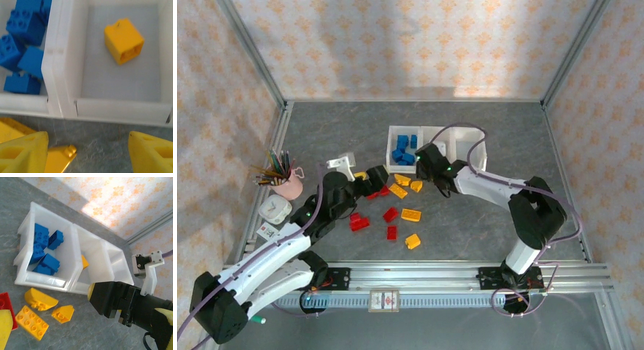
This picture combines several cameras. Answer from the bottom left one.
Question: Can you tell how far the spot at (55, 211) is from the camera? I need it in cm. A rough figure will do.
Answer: 50 cm.

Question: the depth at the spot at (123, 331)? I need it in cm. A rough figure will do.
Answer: 45 cm.

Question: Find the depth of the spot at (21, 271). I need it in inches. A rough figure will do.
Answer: 10 in.

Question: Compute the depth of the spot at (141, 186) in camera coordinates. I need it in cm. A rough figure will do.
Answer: 61 cm.

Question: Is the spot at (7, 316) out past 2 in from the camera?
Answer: Yes.

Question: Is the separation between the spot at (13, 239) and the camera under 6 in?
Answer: No.

